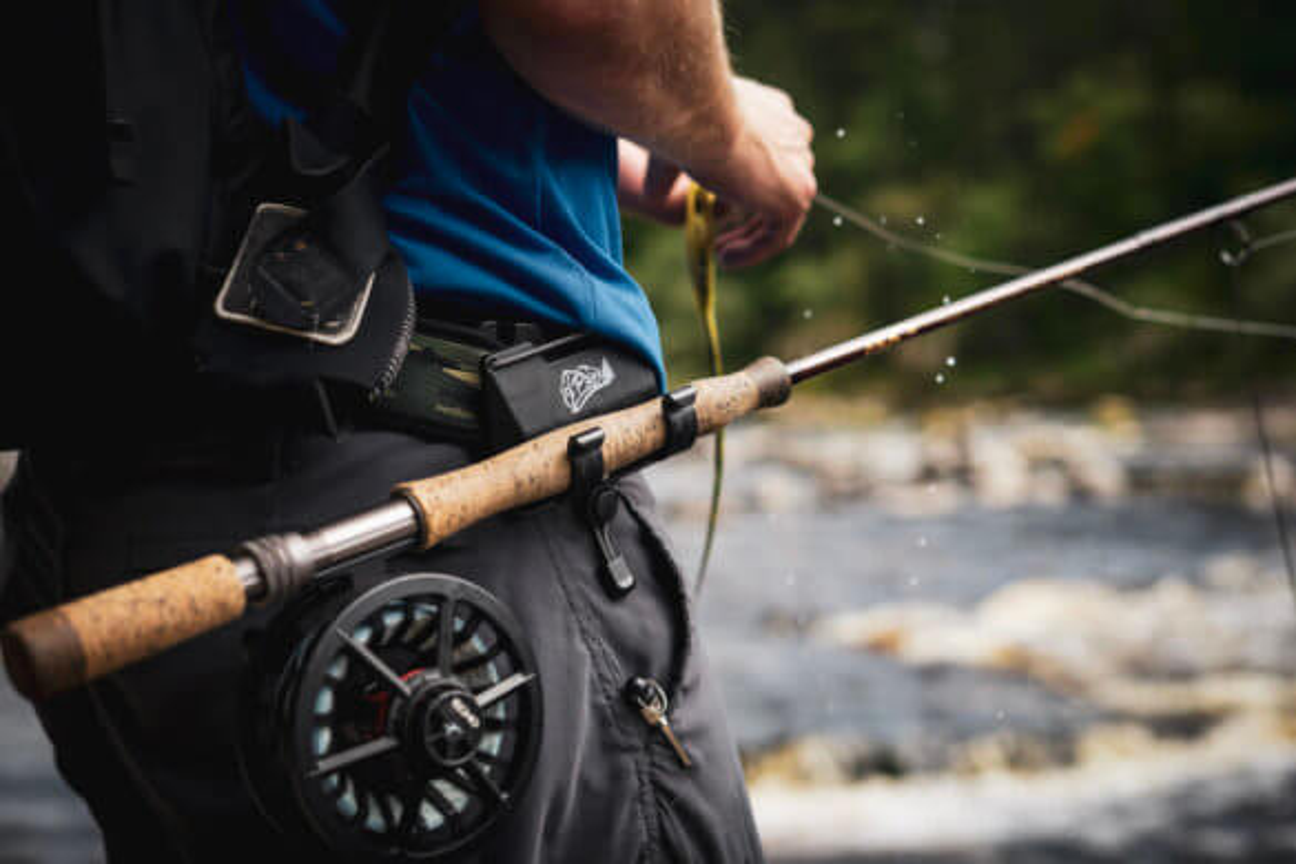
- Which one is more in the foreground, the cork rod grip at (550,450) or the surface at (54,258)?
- the surface at (54,258)
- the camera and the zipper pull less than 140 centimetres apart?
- yes
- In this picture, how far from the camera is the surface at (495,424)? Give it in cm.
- 105.3 centimetres
